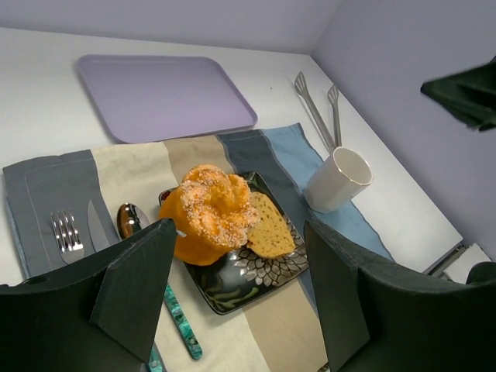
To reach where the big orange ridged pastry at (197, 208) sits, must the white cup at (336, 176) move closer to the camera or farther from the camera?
Closer

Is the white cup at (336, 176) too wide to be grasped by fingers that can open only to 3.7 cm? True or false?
True

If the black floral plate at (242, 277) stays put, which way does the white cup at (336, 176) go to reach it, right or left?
Left

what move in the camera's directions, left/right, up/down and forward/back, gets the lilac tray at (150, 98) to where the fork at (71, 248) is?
Left: 2.7 cm; down: 23.8 cm; back: 20.3 cm

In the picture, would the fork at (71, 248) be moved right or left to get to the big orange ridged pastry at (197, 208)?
Right

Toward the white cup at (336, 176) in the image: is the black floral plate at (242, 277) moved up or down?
Up

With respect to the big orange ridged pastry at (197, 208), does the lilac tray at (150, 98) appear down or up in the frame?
Up

